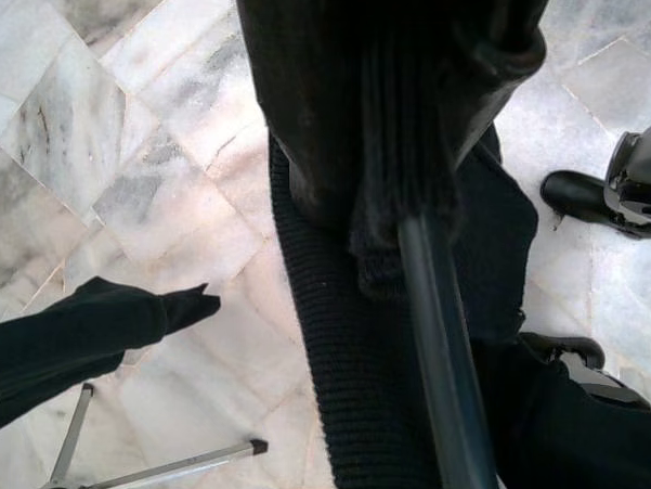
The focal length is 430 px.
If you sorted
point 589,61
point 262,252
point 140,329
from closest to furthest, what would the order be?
point 140,329, point 589,61, point 262,252

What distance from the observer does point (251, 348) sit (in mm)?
900

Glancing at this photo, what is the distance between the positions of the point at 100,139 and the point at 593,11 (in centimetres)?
98.4

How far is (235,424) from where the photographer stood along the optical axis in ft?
3.028

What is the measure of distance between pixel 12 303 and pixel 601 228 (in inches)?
50.58

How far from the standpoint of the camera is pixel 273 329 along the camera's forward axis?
88.4 centimetres

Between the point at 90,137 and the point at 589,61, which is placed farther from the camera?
the point at 90,137

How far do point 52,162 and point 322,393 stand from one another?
1.152m

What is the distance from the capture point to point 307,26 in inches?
2.62

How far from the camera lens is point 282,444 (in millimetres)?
898

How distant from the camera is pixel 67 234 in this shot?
1.011 meters

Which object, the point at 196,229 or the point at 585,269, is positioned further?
the point at 196,229

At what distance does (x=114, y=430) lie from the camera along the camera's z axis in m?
0.997

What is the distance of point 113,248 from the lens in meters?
0.979

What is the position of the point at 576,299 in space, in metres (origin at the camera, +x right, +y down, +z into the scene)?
(0.413, 0.091, 0.701)

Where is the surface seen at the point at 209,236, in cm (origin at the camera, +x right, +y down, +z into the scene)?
(-24.2, -1.6, 91.2)

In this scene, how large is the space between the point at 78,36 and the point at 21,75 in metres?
0.182

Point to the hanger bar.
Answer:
(444,358)
